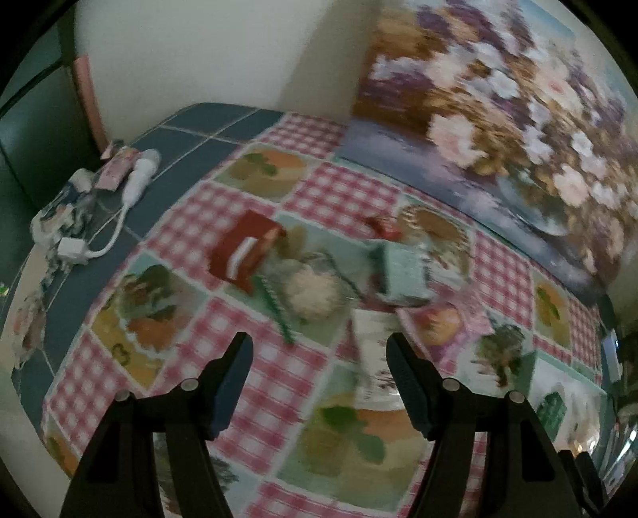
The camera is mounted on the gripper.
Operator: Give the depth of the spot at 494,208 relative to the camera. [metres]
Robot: around 0.283 metres
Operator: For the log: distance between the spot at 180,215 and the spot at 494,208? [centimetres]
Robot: around 43.2 centimetres
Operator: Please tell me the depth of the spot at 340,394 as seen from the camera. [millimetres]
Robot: around 186 millimetres
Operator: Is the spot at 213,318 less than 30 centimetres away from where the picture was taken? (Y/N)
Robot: Y
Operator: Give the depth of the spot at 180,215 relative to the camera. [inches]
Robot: around 10.4 inches
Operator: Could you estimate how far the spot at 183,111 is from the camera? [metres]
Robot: around 0.435 metres
